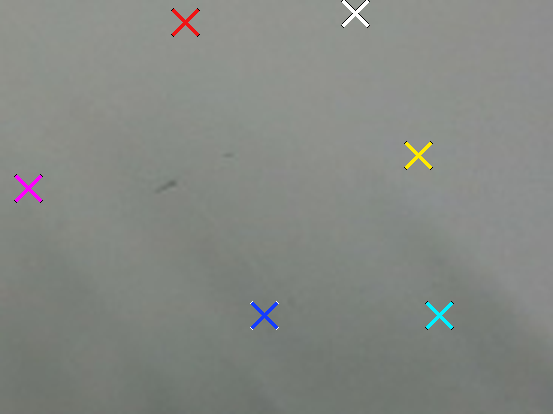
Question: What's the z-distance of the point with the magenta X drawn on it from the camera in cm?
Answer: About 15.8 centimeters.

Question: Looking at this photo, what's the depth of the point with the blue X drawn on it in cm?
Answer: About 15.5 centimeters.

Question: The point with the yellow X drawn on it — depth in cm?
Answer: About 18.5 centimeters.

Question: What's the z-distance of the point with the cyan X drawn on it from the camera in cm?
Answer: About 16.3 centimeters.

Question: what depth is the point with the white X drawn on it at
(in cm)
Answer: About 20.9 centimeters.

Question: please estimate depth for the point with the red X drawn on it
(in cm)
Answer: About 19.5 centimeters.

